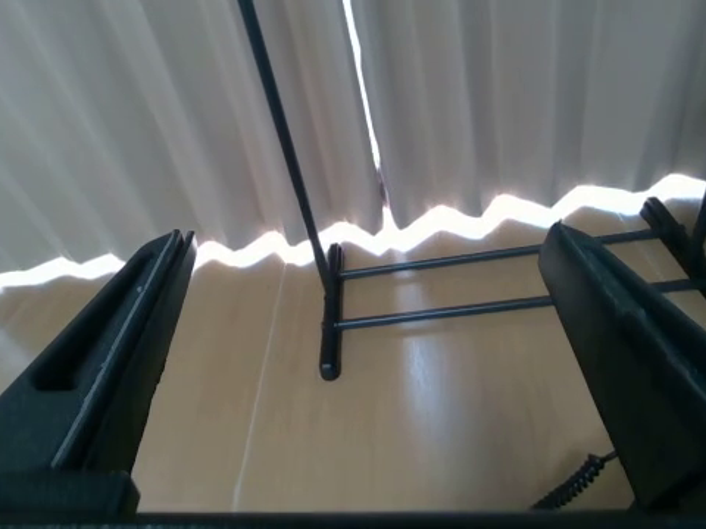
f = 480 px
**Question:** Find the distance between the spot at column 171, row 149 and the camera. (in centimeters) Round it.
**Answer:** Roughly 116cm.

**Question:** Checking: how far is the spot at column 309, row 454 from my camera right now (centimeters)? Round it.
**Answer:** About 85cm from the camera.

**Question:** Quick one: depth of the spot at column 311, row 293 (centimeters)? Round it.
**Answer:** Looks like 112cm.

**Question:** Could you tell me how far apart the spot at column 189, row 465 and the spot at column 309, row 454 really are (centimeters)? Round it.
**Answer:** Approximately 23cm.

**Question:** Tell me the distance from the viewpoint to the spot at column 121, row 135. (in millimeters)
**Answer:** Estimated at 1136mm.

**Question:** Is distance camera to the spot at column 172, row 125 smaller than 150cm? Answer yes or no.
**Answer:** Yes

